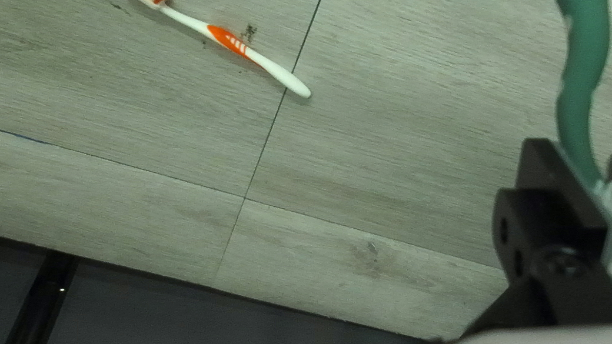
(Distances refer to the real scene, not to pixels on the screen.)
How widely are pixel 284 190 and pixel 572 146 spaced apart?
44.3 centimetres

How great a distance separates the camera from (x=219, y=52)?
1.596 ft

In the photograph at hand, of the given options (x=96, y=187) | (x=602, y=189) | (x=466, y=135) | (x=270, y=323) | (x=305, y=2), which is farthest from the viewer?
(x=270, y=323)

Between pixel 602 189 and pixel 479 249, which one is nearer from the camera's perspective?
pixel 602 189

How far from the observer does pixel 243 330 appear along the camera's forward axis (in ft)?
2.48

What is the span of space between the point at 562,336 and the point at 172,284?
748 mm

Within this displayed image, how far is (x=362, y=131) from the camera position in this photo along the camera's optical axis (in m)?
0.53

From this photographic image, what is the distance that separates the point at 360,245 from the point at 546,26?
282 millimetres

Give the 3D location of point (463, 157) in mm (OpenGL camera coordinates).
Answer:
(135, 12, -539)

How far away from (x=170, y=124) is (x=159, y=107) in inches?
0.72

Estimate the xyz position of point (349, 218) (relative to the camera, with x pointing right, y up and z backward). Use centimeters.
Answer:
(4.2, -4.5, -60.6)

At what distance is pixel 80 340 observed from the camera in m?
0.73

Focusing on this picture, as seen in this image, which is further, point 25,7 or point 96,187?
point 96,187

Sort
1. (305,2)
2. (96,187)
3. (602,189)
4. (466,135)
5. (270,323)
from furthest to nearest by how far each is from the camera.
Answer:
(270,323) → (96,187) → (466,135) → (305,2) → (602,189)

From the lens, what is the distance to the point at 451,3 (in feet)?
1.45

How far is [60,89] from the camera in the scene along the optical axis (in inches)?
20.77

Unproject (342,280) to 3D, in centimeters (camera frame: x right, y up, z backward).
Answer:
(3.9, -11.7, -67.6)

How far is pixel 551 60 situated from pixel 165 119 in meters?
0.31

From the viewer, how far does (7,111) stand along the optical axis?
548 mm

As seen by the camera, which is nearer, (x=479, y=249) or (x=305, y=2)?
(x=305, y=2)

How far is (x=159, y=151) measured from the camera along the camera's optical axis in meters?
0.57

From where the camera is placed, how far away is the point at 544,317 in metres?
0.10

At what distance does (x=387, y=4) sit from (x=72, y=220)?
389 mm
